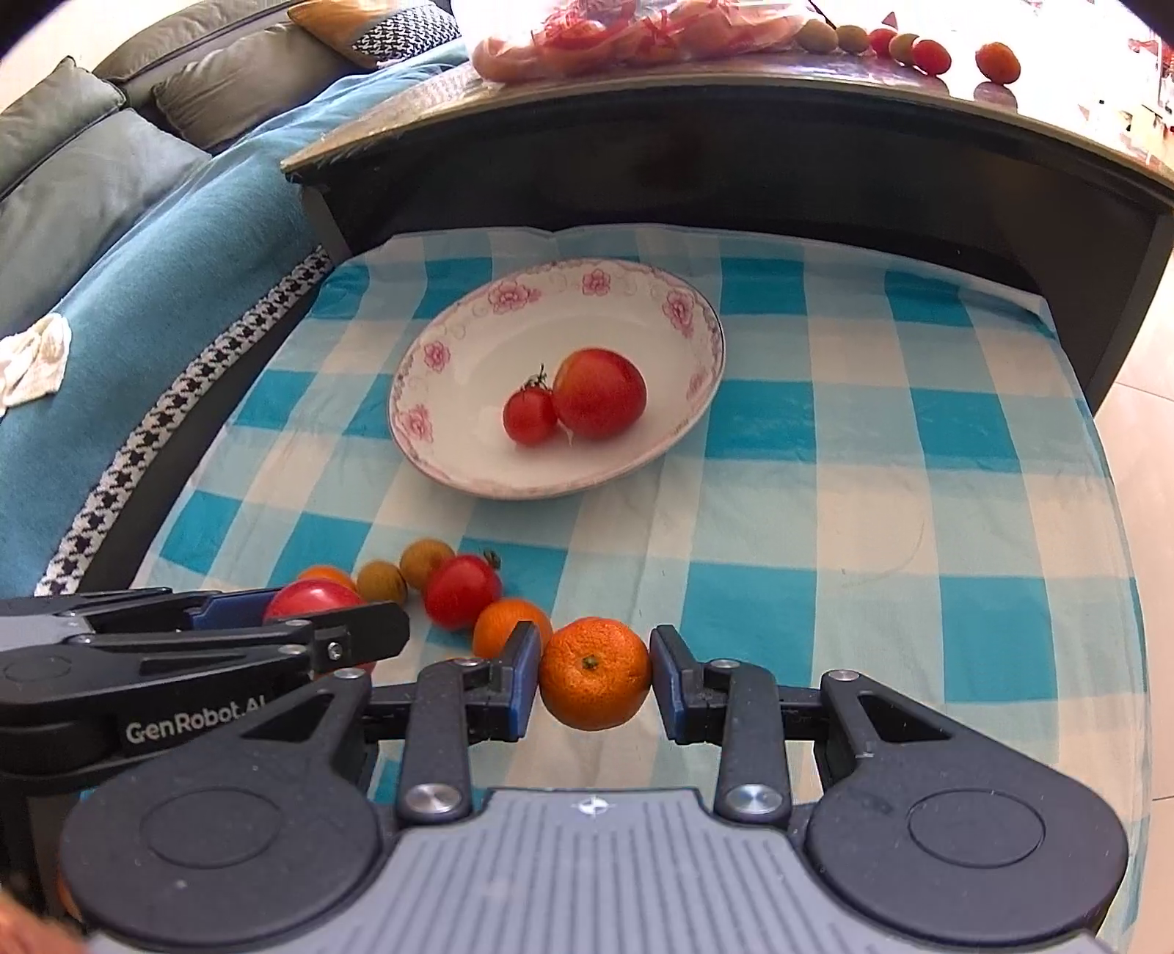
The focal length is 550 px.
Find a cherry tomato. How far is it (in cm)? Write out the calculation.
Pixel: (527, 415)
Edge pixels: (521, 388), (536, 446)
Apparent span = √((536 − 521)² + (446 − 388)²) = 60 px
True span ≈ 3.1 cm
Distance = focal length × true span ÷ apparent span = 550 × 3.1 ÷ 60 = 28.4 cm
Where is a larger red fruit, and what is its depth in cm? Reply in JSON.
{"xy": [599, 392], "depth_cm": 25.2}
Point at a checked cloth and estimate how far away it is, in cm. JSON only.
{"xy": [845, 529], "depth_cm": 22.7}
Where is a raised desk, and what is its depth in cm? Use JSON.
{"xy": [735, 79], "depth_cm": 21.3}
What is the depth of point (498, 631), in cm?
20.5
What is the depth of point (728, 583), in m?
0.228
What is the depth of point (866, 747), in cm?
6.4
